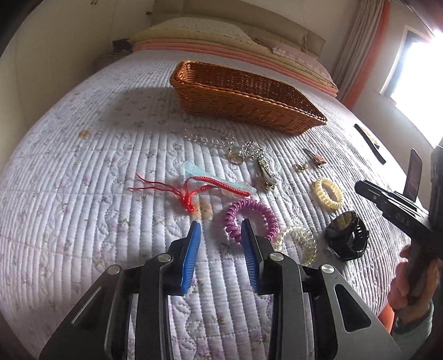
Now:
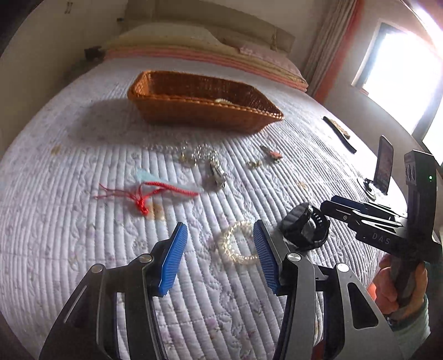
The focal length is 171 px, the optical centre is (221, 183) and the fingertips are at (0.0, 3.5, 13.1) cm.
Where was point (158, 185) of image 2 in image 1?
[206, 181]
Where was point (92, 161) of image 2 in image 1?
[126, 148]
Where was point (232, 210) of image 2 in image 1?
[282, 214]
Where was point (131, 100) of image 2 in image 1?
[173, 87]
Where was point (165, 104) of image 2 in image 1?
[211, 94]
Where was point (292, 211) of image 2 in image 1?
[335, 219]
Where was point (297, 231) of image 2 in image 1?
[344, 241]
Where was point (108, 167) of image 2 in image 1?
[146, 156]
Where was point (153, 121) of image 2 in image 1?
[195, 112]
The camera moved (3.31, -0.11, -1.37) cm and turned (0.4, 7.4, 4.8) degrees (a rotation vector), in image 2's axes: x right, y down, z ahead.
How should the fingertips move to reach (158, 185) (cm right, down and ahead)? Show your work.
Same point in image 1: (206, 181)
Lens distortion: too large to triangulate
Depth ≈ 17.5 cm
Right of the camera ≈ -6.8 cm
Down from the camera ≈ 0.2 cm
Offset = (right, down, depth) - fingertips = (-6.8, 0.2, 17.5) - (0.0, 3.5, 13.1) = (-6.8, -3.3, 4.4) cm
Between the fingers? no
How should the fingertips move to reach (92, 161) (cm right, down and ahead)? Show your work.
Same point in image 1: (126, 148)
Lens distortion: too large to triangulate
Depth ≈ 18.1 cm
Right of the camera ≈ -17.5 cm
Down from the camera ≈ -3.0 cm
Offset = (right, down, depth) - fingertips = (-17.5, -3.0, 18.1) - (0.0, 3.5, 13.1) = (-17.5, -6.5, 5.0) cm
Between the fingers? no
